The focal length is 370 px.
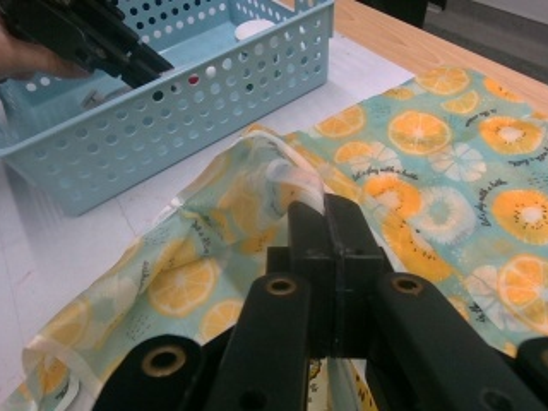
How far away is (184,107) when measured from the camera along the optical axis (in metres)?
0.296

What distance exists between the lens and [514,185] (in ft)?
0.855

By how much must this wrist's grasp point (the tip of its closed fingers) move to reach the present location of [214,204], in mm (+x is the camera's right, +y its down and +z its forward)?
(-49, -7, 121)

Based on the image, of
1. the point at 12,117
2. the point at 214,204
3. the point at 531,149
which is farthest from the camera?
the point at 12,117

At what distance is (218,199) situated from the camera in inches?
9.02

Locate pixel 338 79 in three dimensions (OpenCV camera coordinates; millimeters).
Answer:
(66, -129, 379)

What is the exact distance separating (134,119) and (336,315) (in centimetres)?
24.4

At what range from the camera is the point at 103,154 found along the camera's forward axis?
0.926 ft

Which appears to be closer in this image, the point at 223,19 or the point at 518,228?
the point at 518,228

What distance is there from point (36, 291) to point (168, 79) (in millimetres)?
179

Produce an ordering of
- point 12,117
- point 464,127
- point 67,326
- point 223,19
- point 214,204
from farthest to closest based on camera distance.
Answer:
point 223,19, point 12,117, point 464,127, point 214,204, point 67,326

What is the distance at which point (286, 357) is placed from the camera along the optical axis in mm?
55

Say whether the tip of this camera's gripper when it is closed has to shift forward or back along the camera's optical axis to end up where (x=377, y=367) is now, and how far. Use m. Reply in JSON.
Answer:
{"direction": "back", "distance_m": 0.039}

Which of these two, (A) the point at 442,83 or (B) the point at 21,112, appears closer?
(A) the point at 442,83

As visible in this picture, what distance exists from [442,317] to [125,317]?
0.741 feet

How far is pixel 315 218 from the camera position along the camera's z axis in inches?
4.16

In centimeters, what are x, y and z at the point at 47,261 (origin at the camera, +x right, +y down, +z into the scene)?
(-17.1, 4.2, 28.6)

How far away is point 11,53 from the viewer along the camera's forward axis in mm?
277

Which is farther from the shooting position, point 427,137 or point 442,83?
point 442,83

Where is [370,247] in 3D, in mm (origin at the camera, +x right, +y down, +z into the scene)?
(22, 9, 82)

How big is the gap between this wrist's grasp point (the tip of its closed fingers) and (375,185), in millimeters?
182

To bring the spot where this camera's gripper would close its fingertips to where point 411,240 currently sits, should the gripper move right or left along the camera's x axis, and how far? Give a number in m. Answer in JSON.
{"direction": "right", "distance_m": 0.079}

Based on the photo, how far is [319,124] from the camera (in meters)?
0.329

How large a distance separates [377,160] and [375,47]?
21.4cm

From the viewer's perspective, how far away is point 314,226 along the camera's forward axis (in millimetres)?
97

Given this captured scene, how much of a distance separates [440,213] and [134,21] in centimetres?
38.4

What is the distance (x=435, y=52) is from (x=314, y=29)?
18.3cm
